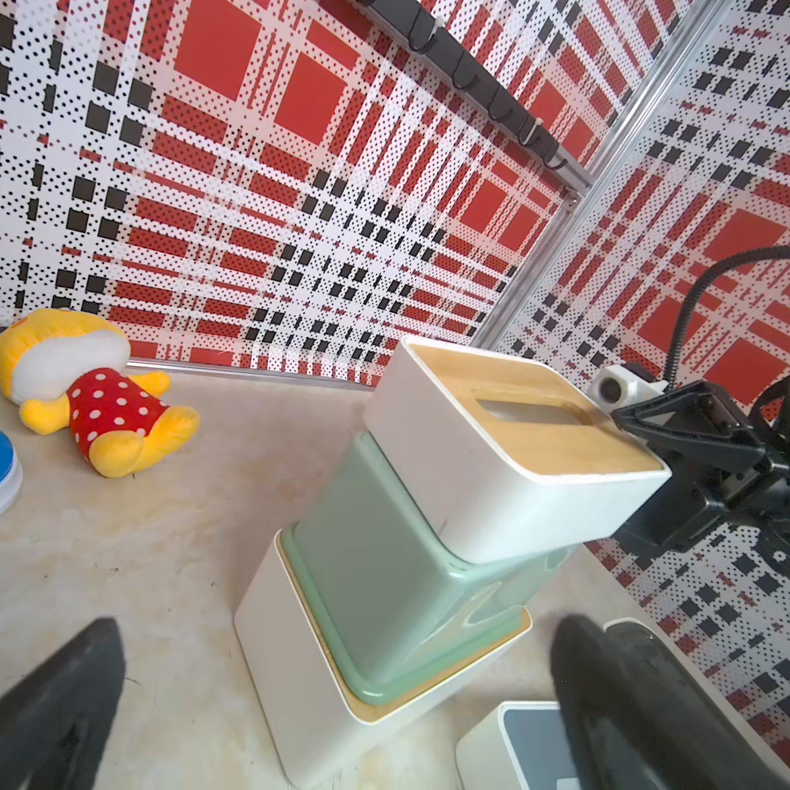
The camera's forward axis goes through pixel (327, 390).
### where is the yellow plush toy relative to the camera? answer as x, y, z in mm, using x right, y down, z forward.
(-252, -28, 404)

